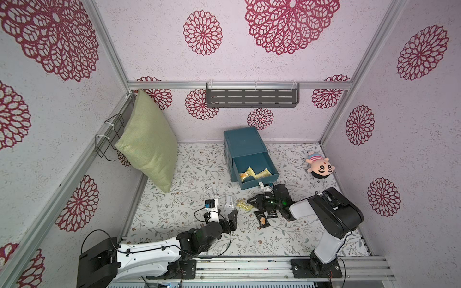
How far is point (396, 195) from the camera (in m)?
0.731
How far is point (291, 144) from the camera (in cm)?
124.1
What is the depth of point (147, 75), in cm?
92.8
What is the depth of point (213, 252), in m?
0.801
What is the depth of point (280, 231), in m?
0.862
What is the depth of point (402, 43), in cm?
70.4
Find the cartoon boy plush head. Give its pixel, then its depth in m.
(320, 169), 1.001 m
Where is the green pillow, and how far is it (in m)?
(154, 153), 0.865 m
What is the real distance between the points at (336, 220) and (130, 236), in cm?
87.1
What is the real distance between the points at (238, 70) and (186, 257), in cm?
86.4
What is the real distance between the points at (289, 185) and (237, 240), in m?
0.429
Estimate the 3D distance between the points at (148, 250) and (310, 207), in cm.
49.5
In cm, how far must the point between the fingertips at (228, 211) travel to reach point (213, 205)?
12.5
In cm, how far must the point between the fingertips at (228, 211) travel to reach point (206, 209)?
13.8
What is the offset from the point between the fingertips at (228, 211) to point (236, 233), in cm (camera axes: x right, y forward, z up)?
4.0, 5.9, -12.1
